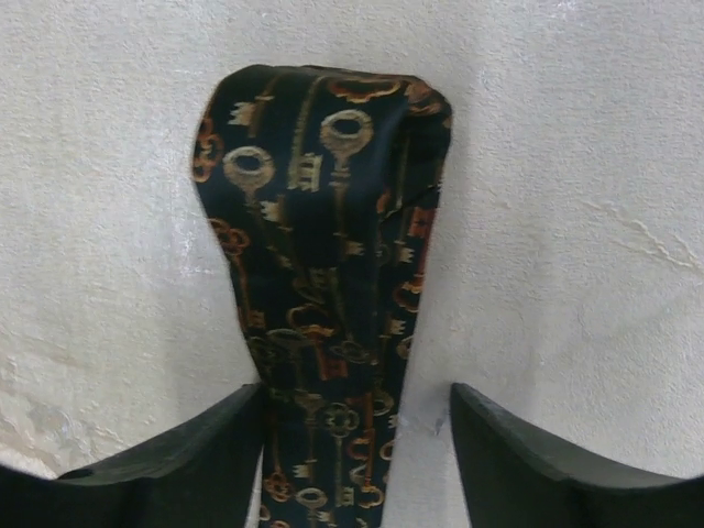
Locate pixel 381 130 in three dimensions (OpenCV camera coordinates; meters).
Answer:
(0.006, -0.025, 0.090)

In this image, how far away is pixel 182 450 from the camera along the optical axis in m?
0.084

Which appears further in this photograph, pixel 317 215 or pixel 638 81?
pixel 638 81

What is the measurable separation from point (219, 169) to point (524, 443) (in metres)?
0.077

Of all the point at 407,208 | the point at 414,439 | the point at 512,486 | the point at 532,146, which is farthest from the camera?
the point at 414,439

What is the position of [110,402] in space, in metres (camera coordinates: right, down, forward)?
(-0.078, 0.045, 0.156)

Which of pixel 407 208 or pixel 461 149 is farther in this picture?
pixel 461 149

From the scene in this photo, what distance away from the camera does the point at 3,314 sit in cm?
14.9

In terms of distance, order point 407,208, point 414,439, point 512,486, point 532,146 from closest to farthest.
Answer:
point 512,486, point 407,208, point 532,146, point 414,439

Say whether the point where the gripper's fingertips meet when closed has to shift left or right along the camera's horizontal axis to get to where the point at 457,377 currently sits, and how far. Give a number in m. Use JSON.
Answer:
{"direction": "right", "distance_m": 0.032}

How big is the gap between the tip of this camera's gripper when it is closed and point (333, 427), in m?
0.018

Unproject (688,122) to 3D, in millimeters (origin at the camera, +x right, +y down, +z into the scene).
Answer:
(93, -39, 129)

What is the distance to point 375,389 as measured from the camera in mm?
127

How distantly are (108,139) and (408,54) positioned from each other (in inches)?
3.39

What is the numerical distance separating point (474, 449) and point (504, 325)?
2.02 inches

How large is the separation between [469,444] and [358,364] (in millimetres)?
32

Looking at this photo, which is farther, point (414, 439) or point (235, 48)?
point (414, 439)

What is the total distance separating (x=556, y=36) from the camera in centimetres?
12.5

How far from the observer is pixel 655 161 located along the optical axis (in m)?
0.132

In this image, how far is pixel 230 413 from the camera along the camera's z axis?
10.6cm

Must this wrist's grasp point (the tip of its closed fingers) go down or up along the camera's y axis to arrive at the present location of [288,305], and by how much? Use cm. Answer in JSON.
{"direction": "up", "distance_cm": 2.8}

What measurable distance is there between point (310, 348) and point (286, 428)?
30mm

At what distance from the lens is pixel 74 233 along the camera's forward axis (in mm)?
142

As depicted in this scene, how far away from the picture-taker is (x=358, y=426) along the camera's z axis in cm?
12.9

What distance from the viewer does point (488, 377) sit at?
15.0 centimetres

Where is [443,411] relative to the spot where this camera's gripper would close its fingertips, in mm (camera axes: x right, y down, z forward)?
(28, 10, 8)

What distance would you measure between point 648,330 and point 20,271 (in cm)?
19.3
